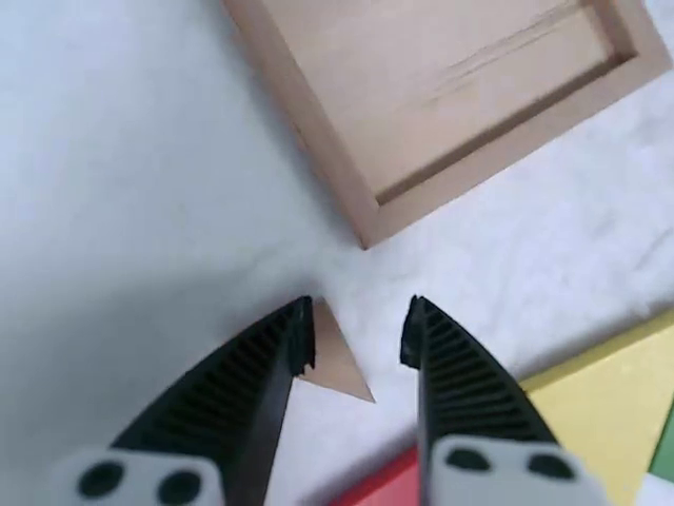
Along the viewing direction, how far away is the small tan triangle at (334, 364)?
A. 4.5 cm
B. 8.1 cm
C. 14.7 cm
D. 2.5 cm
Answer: C. 14.7 cm
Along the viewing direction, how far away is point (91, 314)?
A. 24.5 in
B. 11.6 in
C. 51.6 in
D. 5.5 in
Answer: D. 5.5 in
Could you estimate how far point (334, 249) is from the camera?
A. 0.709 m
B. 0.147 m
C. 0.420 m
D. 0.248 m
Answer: B. 0.147 m
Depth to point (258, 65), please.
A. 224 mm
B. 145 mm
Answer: B. 145 mm
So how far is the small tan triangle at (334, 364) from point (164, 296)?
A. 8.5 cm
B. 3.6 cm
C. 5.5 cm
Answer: C. 5.5 cm
